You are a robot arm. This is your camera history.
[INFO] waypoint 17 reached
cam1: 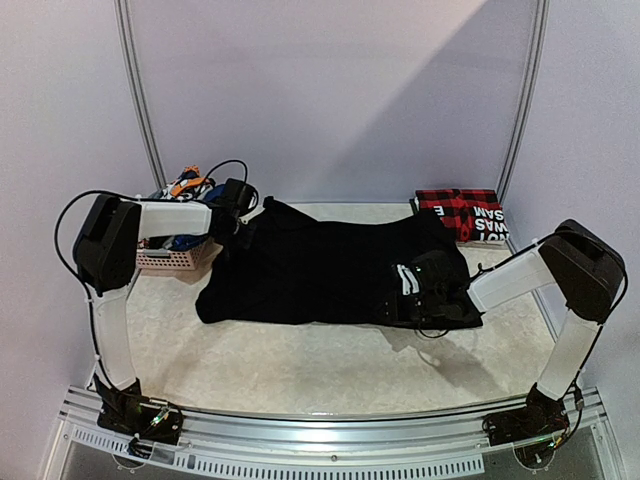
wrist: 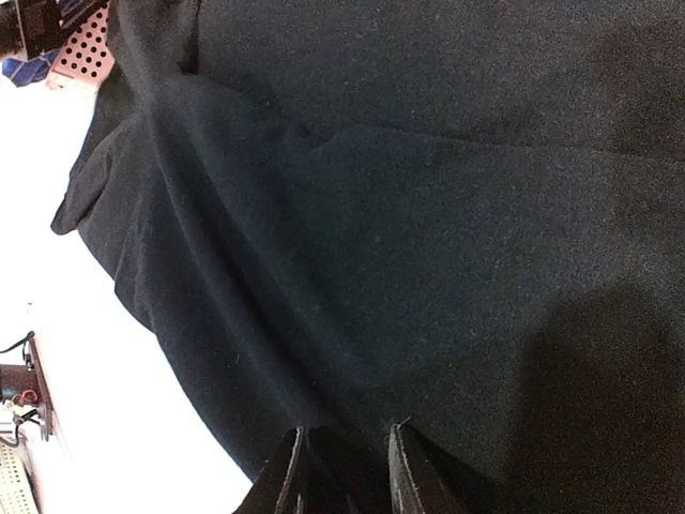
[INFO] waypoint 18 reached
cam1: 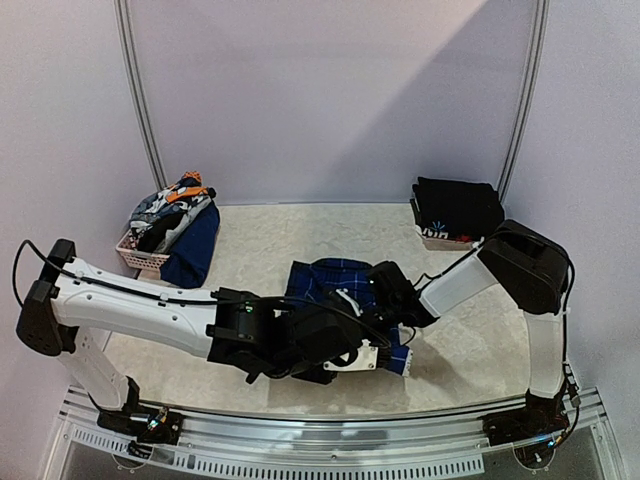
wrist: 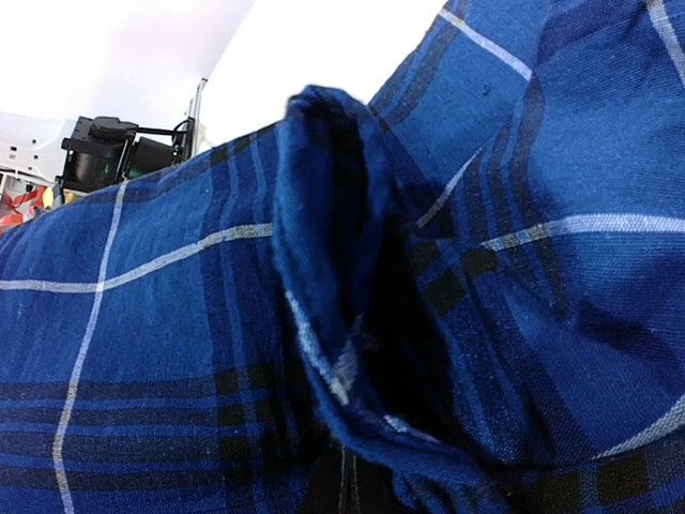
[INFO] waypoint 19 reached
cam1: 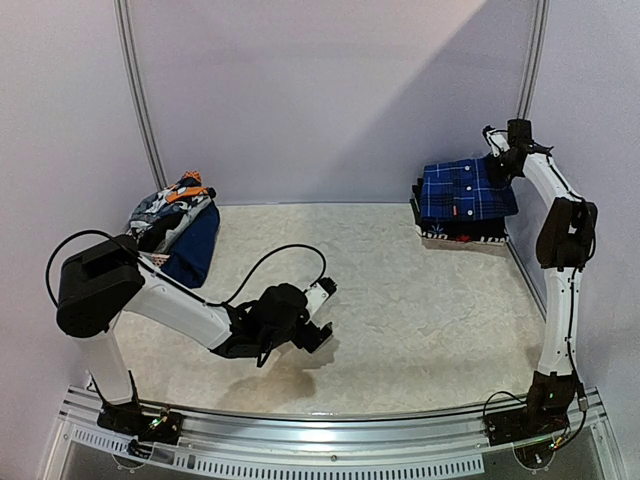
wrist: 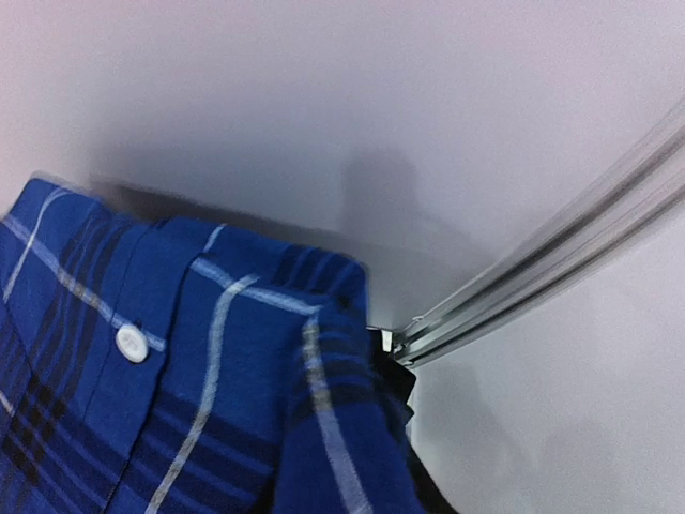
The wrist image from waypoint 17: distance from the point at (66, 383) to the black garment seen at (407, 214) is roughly 0.398 metres
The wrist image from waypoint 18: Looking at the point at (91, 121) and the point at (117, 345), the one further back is the point at (91, 121).
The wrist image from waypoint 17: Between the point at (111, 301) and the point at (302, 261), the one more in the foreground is the point at (302, 261).
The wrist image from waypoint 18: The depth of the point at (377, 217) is 0.102 metres.
